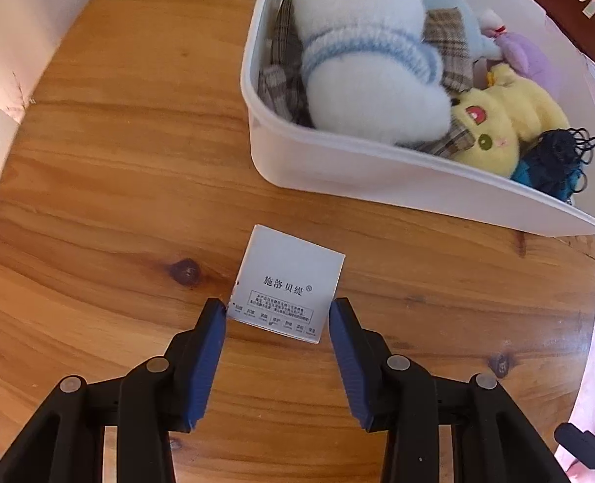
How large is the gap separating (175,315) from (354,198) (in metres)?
0.12

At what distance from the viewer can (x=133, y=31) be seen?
0.16 meters

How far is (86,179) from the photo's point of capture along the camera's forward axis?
0.477ft

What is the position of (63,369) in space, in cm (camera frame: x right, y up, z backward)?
(-14.1, -8.2, -13.1)

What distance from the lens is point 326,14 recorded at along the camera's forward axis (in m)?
0.10

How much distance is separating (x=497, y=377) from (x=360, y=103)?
24.2cm

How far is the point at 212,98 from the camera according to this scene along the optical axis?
16.6 centimetres

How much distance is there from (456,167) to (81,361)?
0.705ft

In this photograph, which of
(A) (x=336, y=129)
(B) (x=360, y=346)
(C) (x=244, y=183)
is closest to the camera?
(B) (x=360, y=346)

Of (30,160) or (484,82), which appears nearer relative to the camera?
(30,160)

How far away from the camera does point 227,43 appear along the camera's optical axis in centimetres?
17.2

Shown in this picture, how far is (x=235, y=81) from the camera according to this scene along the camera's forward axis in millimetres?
171

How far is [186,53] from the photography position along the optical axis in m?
0.17

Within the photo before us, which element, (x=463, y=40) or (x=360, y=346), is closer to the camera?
(x=360, y=346)

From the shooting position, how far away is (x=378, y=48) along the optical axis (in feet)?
0.33

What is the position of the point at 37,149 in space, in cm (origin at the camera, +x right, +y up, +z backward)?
(-17.0, 5.9, -13.7)

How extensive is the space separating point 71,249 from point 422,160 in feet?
0.60
